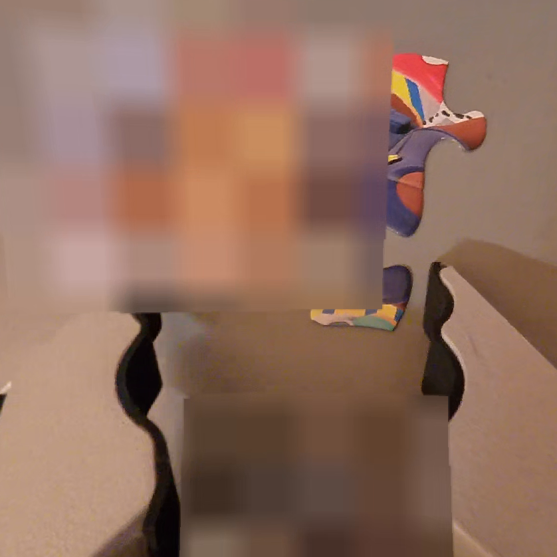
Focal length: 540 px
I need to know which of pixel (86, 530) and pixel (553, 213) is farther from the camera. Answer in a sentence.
Measured from the camera, the farther of pixel (86, 530) and pixel (553, 213) is pixel (553, 213).
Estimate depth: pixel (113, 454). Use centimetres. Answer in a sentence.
The camera is separated from pixel (113, 454) by 7.9 cm.
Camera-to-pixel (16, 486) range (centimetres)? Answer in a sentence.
Pixel (16, 486) sits 7.4 cm from the camera.
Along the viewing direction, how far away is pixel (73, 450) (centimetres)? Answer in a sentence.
Seen from the camera, pixel (73, 450) lies at a depth of 7.9 cm.
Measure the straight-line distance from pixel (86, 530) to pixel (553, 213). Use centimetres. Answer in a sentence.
In the real scene, pixel (86, 530) and pixel (553, 213) are separated by 14.4 cm, point to point.
